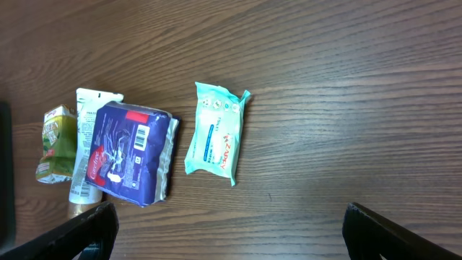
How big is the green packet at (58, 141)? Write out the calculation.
Physical span ≈ 13.6 cm
Edge pixels: (52, 183), (64, 104)
Apparent span = √((64 − 52)² + (183 − 104)²) = 80 px
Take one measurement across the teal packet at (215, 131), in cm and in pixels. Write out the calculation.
Physical span ≈ 11.2 cm
Edge pixels: (209, 171), (223, 87)
Apparent span = √((223 − 209)² + (171 − 87)²) = 85 px
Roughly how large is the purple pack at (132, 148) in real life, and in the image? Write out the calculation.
Physical span ≈ 13.1 cm
Edge pixels: (123, 199), (140, 106)
Apparent span = √((140 − 123)² + (199 − 106)²) = 95 px
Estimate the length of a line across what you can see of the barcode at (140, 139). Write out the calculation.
Physical span ≈ 3.3 cm
Edge pixels: (138, 149), (144, 125)
Apparent span = √((144 − 138)² + (149 − 125)²) = 25 px
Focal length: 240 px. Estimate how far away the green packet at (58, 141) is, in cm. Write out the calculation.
Distance from the camera = focal length × physical span ÷ apparent span = 240 × 13.6 ÷ 80 = 40.8 cm
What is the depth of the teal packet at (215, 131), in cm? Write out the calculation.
Distance from the camera = focal length × physical span ÷ apparent span = 240 × 11.2 ÷ 85 = 31.6 cm
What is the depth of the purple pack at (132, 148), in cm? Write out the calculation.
Distance from the camera = focal length × physical span ÷ apparent span = 240 × 13.1 ÷ 95 = 33.1 cm
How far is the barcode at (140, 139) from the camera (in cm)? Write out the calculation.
Distance from the camera = focal length × physical span ÷ apparent span = 240 × 3.3 ÷ 25 = 31.7 cm
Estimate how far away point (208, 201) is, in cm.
33.4
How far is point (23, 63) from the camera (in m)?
0.523
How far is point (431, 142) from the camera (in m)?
0.242
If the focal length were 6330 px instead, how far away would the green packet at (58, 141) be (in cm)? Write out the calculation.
Distance from the camera = focal length × physical span ÷ apparent span = 6330 × 13.6 ÷ 80 = 1076.1 cm
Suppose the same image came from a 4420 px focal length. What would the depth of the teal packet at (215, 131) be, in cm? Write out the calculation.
Distance from the camera = focal length × physical span ÷ apparent span = 4420 × 11.2 ÷ 85 = 582.4 cm
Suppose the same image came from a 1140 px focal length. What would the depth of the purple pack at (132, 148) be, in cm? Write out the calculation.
Distance from the camera = focal length × physical span ÷ apparent span = 1140 × 13.1 ÷ 95 = 157.2 cm
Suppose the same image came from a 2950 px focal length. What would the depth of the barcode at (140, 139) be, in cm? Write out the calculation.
Distance from the camera = focal length × physical span ÷ apparent span = 2950 × 3.3 ÷ 25 = 389.4 cm
